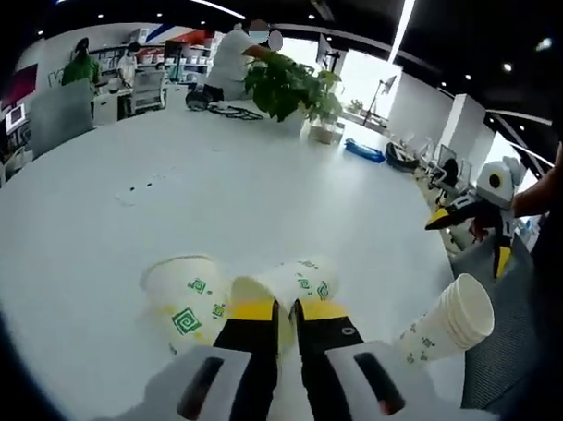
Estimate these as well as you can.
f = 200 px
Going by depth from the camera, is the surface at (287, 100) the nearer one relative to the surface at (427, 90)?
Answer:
Yes
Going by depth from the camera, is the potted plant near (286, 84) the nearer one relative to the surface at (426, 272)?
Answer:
No
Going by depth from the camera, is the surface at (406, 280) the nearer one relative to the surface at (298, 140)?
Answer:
Yes
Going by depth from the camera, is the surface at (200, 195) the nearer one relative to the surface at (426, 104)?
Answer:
Yes
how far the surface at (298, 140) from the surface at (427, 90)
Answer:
570.5 cm
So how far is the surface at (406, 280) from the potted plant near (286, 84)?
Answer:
62.5 cm
